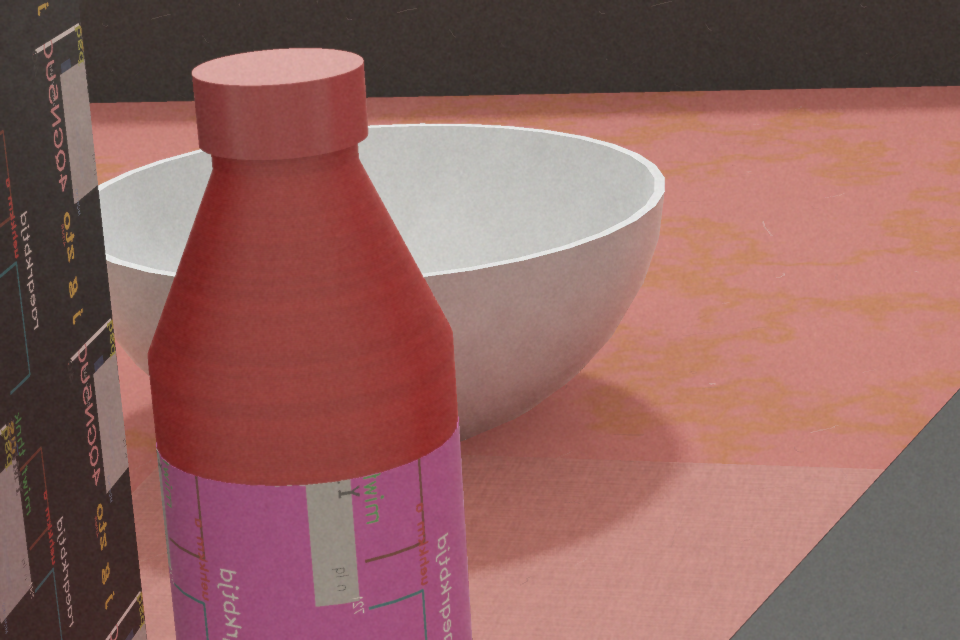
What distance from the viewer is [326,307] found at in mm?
407

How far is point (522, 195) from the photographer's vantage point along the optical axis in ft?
2.57

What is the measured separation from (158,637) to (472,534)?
9.5cm

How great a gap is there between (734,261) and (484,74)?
0.31 m

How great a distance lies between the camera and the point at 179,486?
0.42 m

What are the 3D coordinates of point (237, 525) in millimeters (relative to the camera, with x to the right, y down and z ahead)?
(-42, 36, 415)

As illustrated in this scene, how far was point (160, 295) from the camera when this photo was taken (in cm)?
64.9

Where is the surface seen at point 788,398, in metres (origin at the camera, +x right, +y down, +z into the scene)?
(0.095, 0.024, 0.730)

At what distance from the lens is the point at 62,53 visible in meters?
0.52

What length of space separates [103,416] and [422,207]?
0.27 m

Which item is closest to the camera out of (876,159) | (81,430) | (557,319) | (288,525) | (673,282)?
(288,525)

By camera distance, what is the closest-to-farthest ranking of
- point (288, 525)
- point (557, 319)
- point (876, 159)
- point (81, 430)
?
point (288, 525), point (81, 430), point (557, 319), point (876, 159)

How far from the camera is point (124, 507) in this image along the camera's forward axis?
55.7cm

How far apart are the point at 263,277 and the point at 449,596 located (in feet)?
0.23

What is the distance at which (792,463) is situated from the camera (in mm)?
680

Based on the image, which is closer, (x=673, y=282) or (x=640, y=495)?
(x=640, y=495)

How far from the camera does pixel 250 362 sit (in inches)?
16.00

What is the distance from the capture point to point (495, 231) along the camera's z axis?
78.6 cm

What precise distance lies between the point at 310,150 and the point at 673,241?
503mm

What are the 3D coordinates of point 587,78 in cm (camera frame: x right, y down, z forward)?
(5.2, -11.6, 114.3)

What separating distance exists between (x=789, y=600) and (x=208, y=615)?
0.18 m

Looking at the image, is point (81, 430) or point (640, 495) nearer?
point (81, 430)
